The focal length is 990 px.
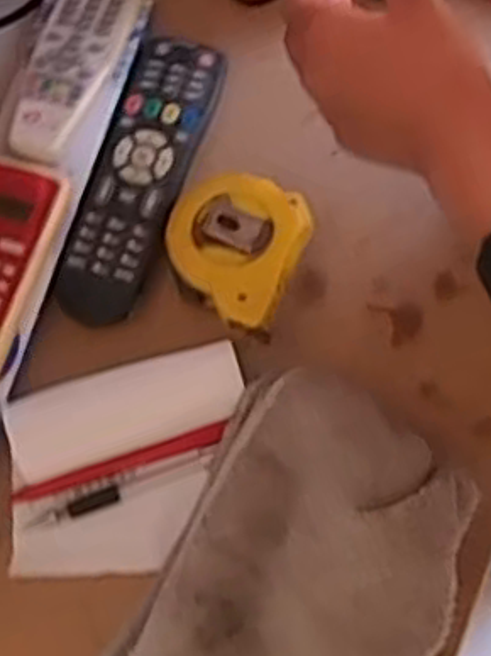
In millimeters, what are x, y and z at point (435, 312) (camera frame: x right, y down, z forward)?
(112, -9, 578)

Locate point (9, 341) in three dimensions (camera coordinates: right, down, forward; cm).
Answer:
(-13.1, 0.8, 56.2)

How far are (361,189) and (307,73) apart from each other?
0.148m

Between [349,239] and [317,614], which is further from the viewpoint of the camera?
[349,239]

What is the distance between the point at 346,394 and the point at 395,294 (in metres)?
0.101

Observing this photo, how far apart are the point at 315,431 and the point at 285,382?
37 millimetres

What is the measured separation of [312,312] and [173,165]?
12.1cm

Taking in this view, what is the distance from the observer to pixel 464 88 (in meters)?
0.427

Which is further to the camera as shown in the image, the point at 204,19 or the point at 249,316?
the point at 204,19

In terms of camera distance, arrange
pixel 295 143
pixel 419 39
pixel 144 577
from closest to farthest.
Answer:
1. pixel 419 39
2. pixel 144 577
3. pixel 295 143

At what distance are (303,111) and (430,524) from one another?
0.282m

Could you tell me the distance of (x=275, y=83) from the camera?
0.626 metres

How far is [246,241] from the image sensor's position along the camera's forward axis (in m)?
0.560

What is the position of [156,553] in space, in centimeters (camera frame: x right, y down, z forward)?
(-4.9, 12.4, 54.7)

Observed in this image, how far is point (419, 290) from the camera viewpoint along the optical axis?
0.584m

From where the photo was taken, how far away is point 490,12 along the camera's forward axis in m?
0.649

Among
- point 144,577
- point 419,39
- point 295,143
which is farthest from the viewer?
point 295,143

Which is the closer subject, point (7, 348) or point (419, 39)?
point (419, 39)

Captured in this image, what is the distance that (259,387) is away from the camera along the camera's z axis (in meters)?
0.535

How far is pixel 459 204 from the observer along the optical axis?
430mm

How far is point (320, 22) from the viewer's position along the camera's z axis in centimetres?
46.8

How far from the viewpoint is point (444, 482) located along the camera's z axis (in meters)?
0.483

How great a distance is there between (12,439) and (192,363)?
10.7cm
